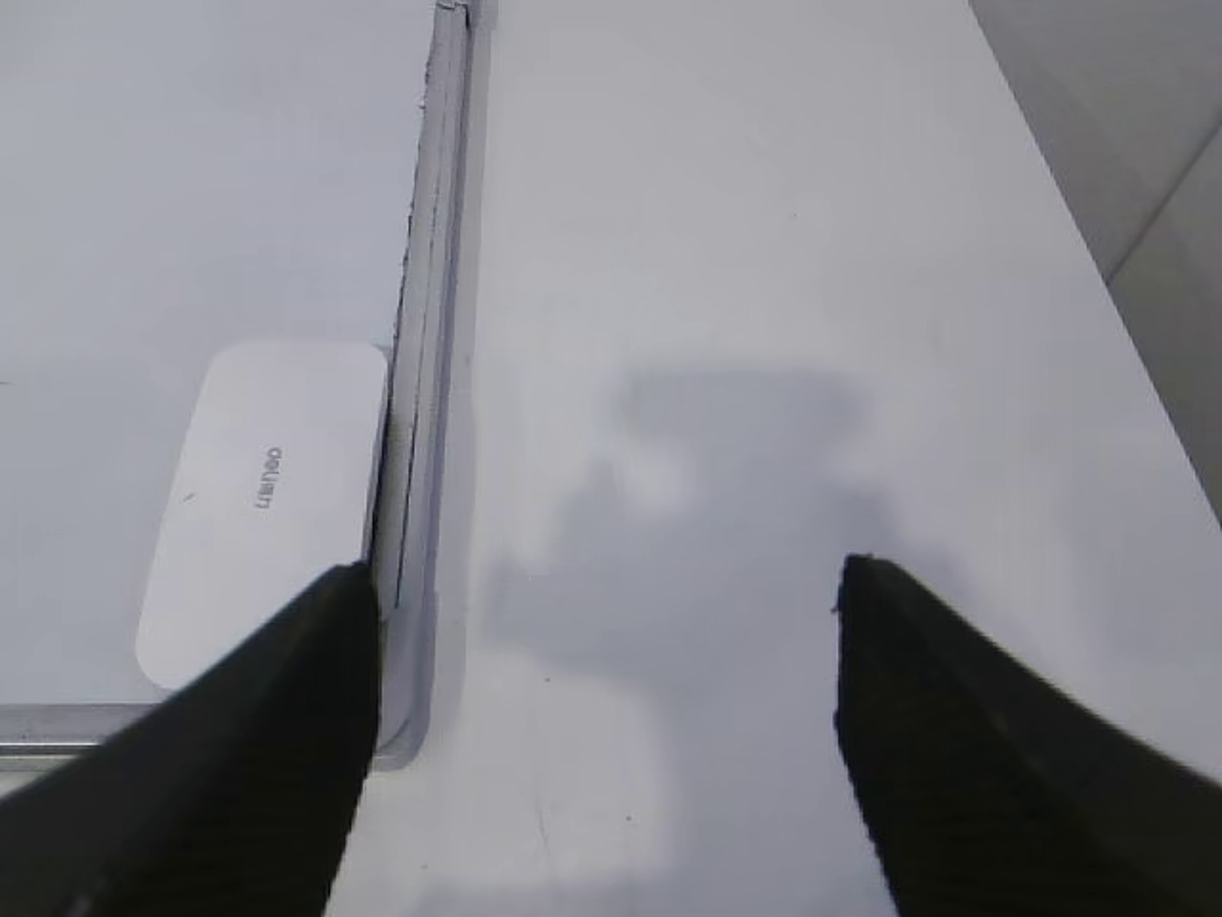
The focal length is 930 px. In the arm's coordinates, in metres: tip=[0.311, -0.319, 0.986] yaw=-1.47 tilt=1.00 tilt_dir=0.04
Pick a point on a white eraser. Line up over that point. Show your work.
White eraser: at (273, 488)
Going straight down, the gripper lands at: (536, 856)
Offset right in the image ≈ -0.087 m
Offset up in the image ≈ 0.102 m
Image right, in the arm's axes = (cos(yaw), sin(yaw)) = (cos(-1.47), sin(-1.47)) = (0.101, -0.995)
Image up, in the arm's axes = (-sin(yaw), cos(yaw)) = (0.995, 0.101)
Move = offset right · image right + offset up · image up = -0.087 · (0.101, -0.995) + 0.102 · (0.995, 0.101) = (0.093, 0.097) m
Goal = tip + move = (0.311, -0.319) + (0.093, 0.097) = (0.404, -0.222) m
Length of the move = √(0.093² + 0.097²) = 0.134 m
Lined up to begin with (within 0.02 m)? 0.134 ≥ 0.02, so no
